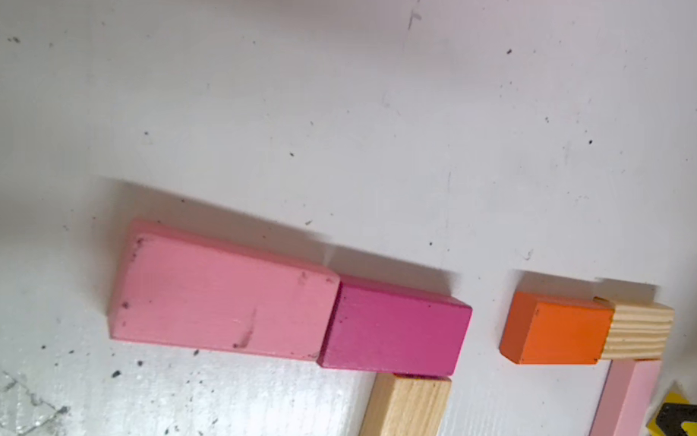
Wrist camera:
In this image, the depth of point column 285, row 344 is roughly 0.16 meters.
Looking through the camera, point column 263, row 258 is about 0.15 meters away.
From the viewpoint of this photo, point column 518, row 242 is 0.22 meters away.
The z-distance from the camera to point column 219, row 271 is 0.15 meters.
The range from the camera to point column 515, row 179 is 0.21 meters.
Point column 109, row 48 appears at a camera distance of 0.14 meters.
